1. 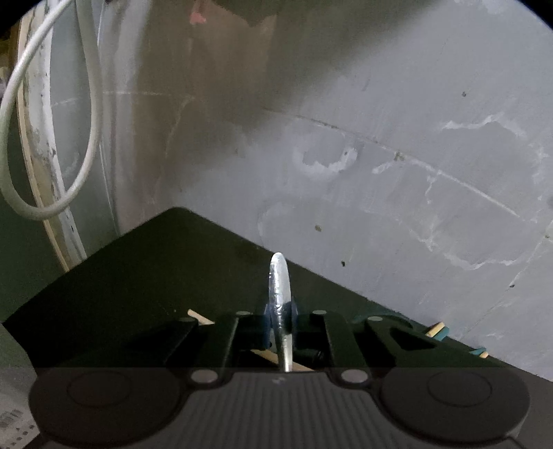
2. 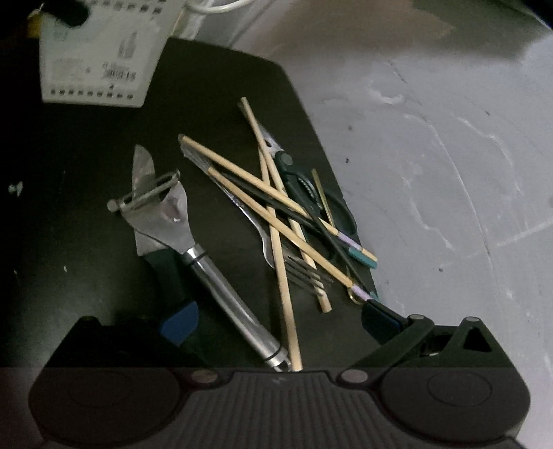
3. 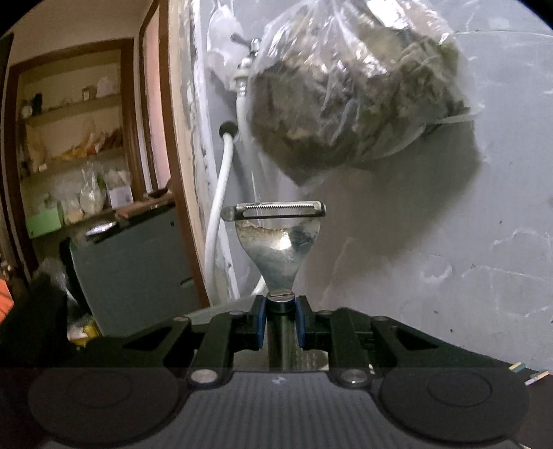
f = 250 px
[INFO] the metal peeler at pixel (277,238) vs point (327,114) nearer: the metal peeler at pixel (277,238)
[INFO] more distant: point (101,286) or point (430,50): point (101,286)
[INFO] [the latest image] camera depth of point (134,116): 53.1in
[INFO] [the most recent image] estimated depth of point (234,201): 22.3in
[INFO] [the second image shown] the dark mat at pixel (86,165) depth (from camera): 5.7in
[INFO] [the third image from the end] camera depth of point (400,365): 2.3in
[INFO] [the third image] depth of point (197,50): 17.4in
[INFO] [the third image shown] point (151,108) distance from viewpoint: 49.6in
